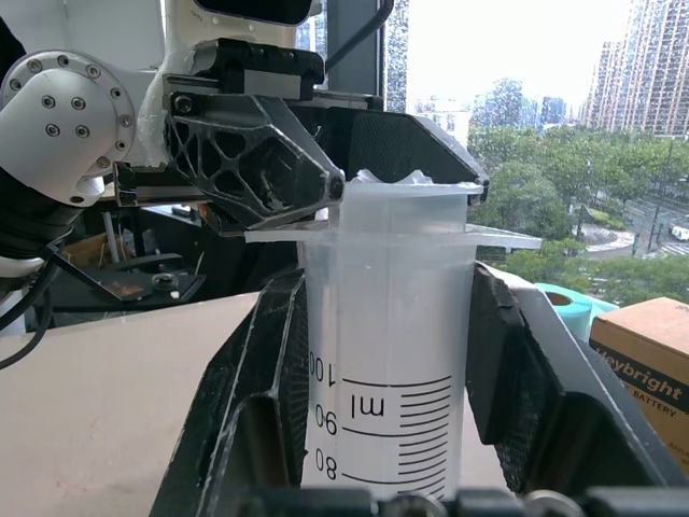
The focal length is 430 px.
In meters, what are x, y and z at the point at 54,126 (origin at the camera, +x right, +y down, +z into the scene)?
(-0.126, -0.059, 0.187)

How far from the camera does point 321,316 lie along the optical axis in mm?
87

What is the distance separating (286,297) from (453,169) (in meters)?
0.049

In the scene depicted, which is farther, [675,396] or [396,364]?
[675,396]

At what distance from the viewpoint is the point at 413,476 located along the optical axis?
0.086 meters

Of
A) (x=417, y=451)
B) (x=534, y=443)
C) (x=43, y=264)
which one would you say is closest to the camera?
(x=534, y=443)

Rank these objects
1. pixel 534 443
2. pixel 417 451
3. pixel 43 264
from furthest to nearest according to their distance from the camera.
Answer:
pixel 43 264 → pixel 417 451 → pixel 534 443

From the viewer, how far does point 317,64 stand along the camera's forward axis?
0.137 metres

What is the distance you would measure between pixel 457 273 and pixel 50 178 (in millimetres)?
196

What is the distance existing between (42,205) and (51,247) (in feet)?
0.121

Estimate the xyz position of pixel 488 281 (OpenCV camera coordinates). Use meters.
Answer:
(0.029, 0.004, 0.081)

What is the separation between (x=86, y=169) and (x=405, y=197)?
18.2cm

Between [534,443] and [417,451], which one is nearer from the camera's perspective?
[534,443]

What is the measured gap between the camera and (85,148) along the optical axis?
0.636ft

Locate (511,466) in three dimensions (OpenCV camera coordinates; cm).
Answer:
(2.8, 3.4, 6.9)

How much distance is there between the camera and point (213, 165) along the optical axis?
0.094 metres

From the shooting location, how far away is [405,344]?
0.083 m

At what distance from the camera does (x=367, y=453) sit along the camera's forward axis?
0.285ft

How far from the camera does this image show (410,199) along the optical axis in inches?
3.08

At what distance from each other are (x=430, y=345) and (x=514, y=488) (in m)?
0.027

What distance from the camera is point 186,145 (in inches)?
4.23

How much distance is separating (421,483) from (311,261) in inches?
1.98

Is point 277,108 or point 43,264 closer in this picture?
point 277,108
